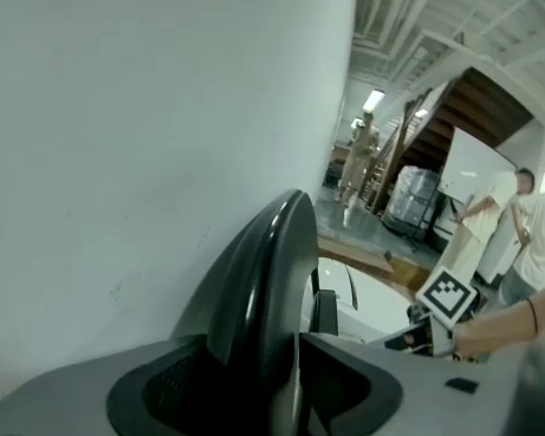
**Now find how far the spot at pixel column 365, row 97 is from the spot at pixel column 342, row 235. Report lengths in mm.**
3280 mm

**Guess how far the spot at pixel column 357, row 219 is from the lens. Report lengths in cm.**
278.4 cm

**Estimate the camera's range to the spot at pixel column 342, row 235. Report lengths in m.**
1.976 m

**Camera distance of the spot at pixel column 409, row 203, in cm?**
242.5 cm

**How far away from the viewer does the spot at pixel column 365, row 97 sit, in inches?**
130.1 in

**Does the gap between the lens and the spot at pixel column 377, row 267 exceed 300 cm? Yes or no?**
no

